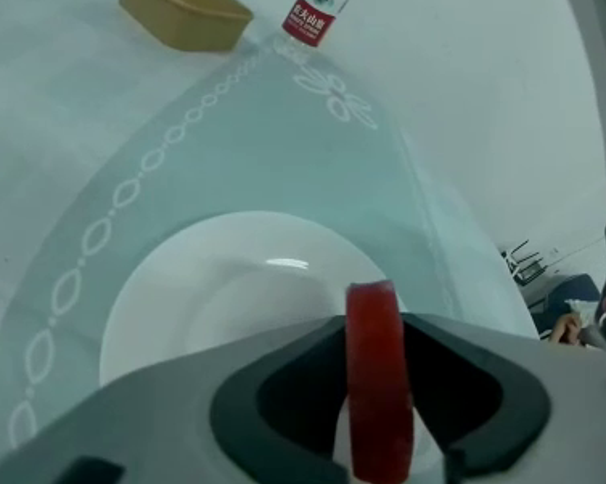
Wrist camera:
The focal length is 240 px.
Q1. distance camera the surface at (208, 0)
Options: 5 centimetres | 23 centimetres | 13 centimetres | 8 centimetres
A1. 23 centimetres

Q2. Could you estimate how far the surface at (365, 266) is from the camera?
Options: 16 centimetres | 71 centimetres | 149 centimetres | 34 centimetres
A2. 16 centimetres

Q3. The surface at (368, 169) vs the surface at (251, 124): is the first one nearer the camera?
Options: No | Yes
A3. No

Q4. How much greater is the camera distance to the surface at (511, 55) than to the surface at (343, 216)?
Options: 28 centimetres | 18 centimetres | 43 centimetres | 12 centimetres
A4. 18 centimetres

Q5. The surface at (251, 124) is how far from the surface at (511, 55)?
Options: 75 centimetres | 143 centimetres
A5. 75 centimetres

